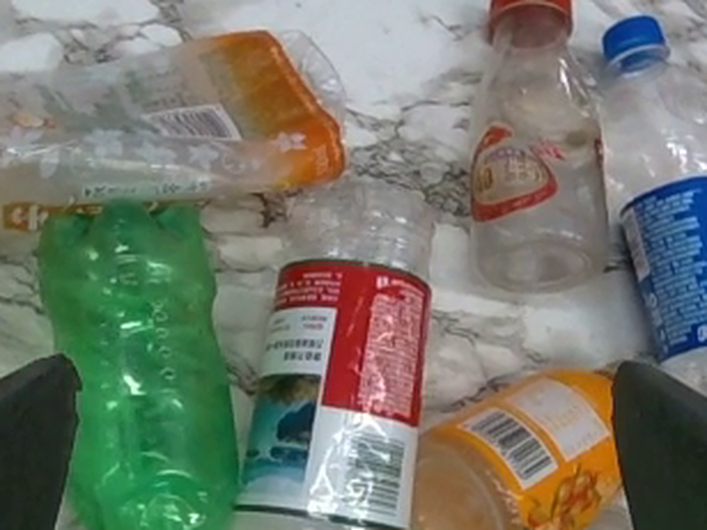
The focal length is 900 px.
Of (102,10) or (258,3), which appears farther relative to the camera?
(258,3)

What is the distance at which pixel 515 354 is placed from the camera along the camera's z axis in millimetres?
405

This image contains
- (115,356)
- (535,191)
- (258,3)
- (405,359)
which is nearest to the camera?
(115,356)

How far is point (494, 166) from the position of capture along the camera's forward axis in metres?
0.374

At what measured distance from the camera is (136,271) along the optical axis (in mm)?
299

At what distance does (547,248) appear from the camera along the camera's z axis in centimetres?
36.6

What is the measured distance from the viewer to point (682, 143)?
0.413 meters

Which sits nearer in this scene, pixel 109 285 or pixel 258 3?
pixel 109 285

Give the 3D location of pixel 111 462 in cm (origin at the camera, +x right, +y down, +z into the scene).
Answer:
(-7.6, 6.2, 28.6)

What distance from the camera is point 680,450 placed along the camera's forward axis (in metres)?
0.115

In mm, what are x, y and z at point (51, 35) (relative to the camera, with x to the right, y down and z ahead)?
(-125, -95, 375)

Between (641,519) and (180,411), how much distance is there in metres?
0.193

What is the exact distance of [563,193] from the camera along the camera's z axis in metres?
0.369

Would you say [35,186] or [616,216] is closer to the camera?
[35,186]

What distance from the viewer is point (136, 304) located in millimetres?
298

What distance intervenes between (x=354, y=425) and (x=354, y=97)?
171 millimetres

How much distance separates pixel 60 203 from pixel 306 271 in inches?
3.46

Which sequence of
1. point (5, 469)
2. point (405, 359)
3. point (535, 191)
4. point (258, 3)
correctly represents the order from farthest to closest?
1. point (258, 3)
2. point (535, 191)
3. point (405, 359)
4. point (5, 469)

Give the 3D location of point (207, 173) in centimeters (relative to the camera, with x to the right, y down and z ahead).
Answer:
(-5.2, -3.3, 32.6)

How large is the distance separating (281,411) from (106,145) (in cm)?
10.9

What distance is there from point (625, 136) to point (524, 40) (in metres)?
0.069

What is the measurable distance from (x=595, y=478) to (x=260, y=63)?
8.24 inches

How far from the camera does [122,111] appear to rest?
1.109 ft
